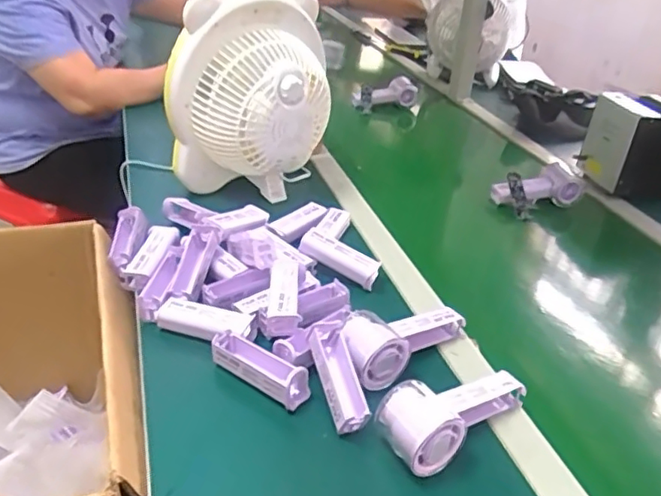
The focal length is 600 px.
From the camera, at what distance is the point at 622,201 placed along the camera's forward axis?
986 millimetres

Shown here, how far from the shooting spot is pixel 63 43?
1.242m

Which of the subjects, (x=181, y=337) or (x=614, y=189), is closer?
(x=181, y=337)

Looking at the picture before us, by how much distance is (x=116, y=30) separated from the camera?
4.728 ft

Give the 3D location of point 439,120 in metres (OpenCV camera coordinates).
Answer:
(0.291, -0.339, 1.579)

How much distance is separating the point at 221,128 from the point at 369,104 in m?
0.578

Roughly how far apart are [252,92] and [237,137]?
6.4 cm

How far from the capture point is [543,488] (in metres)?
0.504

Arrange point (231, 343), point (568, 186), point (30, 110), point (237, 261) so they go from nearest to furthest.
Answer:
point (231, 343), point (237, 261), point (568, 186), point (30, 110)

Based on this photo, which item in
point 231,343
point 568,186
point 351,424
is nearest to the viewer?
point 351,424

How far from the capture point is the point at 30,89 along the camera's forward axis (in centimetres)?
134.6

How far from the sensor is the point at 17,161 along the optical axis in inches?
56.28

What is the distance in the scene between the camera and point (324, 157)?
106.7 centimetres

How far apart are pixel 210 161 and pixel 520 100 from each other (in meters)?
0.746

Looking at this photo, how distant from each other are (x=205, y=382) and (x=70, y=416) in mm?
241

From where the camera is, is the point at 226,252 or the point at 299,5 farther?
the point at 299,5

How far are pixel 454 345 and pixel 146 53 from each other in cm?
140.3

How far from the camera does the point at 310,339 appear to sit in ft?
1.921

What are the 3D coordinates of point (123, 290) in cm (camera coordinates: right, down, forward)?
(-23.7, 4.9, 70.4)

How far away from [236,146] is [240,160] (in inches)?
1.10

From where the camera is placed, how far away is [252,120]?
804 mm

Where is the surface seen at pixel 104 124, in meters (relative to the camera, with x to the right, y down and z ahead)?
(-0.526, -0.289, 1.437)

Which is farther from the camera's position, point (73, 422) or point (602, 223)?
point (602, 223)
